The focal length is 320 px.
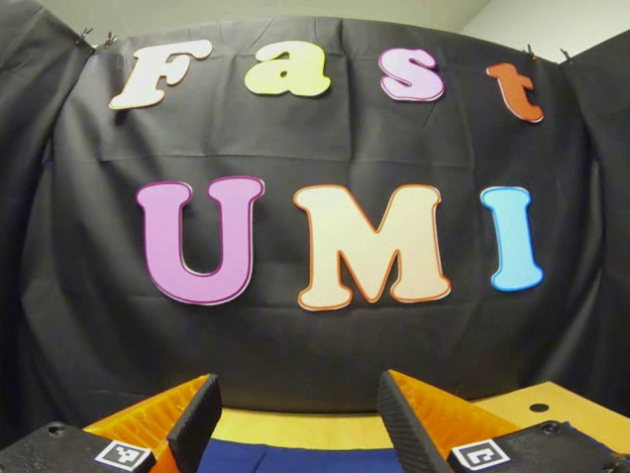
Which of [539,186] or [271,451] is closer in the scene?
[271,451]

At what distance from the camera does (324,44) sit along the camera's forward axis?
0.626m

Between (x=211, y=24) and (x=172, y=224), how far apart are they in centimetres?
62.6

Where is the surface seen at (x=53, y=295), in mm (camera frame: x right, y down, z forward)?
(-621, 159, 555)

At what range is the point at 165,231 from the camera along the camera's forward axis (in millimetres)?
555

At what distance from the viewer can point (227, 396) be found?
56.0 cm

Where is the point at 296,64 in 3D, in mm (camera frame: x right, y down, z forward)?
(-37, -436, 614)

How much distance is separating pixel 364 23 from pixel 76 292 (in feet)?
3.289

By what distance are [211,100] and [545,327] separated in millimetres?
927

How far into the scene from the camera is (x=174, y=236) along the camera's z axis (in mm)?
554

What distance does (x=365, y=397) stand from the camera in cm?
54.8

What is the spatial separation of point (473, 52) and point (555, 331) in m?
0.823

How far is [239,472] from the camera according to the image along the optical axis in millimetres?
355

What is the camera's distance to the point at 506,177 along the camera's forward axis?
1.971 ft

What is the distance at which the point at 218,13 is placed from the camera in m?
1.439

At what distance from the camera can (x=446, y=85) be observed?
615 mm

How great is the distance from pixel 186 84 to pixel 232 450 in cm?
85.0

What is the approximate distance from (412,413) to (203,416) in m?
0.084

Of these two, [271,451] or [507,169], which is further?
[507,169]

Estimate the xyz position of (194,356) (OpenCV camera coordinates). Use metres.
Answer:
(-0.235, 0.268, 0.551)
